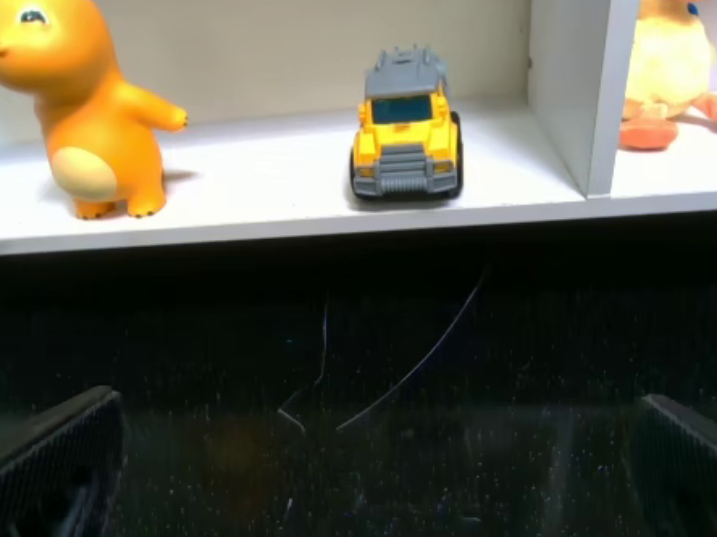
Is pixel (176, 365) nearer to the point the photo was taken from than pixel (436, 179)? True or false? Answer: False
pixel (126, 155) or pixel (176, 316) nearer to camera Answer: pixel (126, 155)
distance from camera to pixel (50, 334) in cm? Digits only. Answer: 40.1
